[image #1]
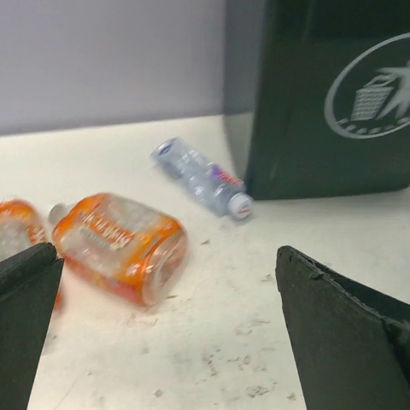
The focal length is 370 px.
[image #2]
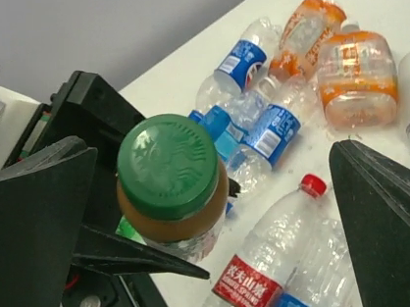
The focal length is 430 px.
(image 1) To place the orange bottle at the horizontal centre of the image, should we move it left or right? right
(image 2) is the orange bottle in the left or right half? right
